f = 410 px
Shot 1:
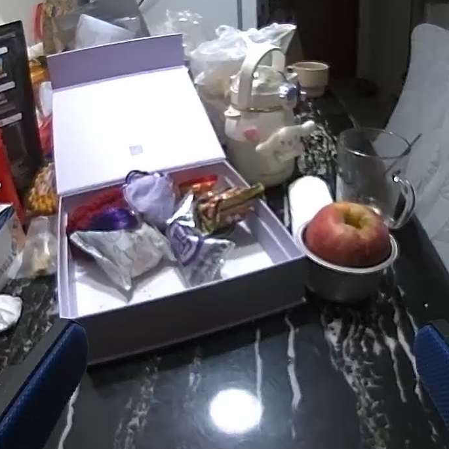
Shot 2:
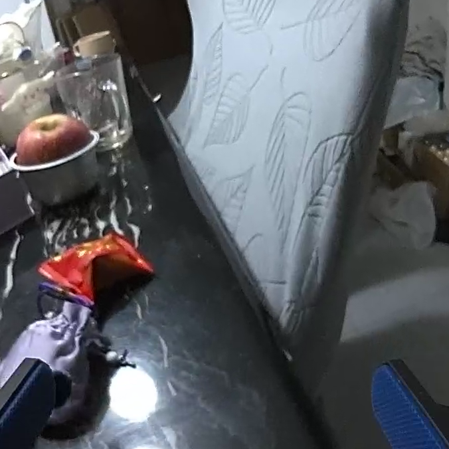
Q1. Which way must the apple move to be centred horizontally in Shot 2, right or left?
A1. Right.

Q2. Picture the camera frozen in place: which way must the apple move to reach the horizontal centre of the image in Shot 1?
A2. Left.

